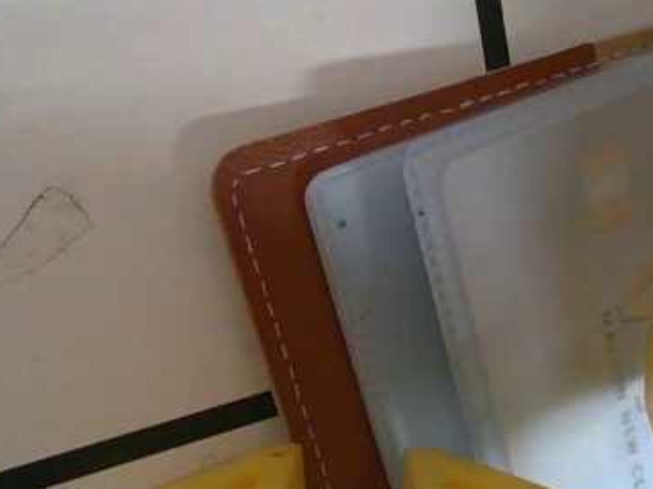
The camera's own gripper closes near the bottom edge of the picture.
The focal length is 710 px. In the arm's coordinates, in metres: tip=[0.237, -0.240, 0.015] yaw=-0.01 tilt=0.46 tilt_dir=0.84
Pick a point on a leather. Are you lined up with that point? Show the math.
Leather: pixel (261, 179)
Where the gripper would land: (350, 476)
Gap right in the picture ≈ -0.010 m
Gap up in the picture ≈ 0.041 m
Picture right, in the arm's axes = (cos(yaw), sin(yaw)) = (cos(-0.01), sin(-0.01)) = (1.000, -0.010)
Picture up, in the arm's axes = (-sin(yaw), cos(yaw)) = (0.010, 1.000)
Move = gap right × picture right + gap up × picture up = -0.010 × (1.000, -0.010) + 0.041 × (0.010, 1.000) = (-0.010, 0.041) m
Goal = tip + move = (0.237, -0.240) + (-0.010, 0.041) = (0.227, -0.199) m
Length of the move = √((-0.010)² + 0.041²) = 0.042 m
Lined up (within 0.02 m)? 0.042 ≥ 0.02, so no
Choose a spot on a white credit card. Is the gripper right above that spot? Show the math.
White credit card: pixel (586, 223)
Where the gripper would land: (350, 476)
Gap right in the picture ≈ 0.029 m
Gap up in the picture ≈ 0.035 m
Picture right, in the arm's axes = (cos(yaw), sin(yaw)) = (cos(-0.01), sin(-0.01)) = (1.000, -0.010)
Picture up, in the arm's axes = (-sin(yaw), cos(yaw)) = (0.010, 1.000)
Move = gap right × picture right + gap up × picture up = 0.029 × (1.000, -0.010) + 0.035 × (0.010, 1.000) = (0.029, 0.035) m
Goal = tip + move = (0.237, -0.240) + (0.029, 0.035) = (0.266, -0.205) m
Length of the move = √(0.029² + 0.035²) = 0.045 m
Lined up (within 0.02 m)? 0.045 ≥ 0.02, so no
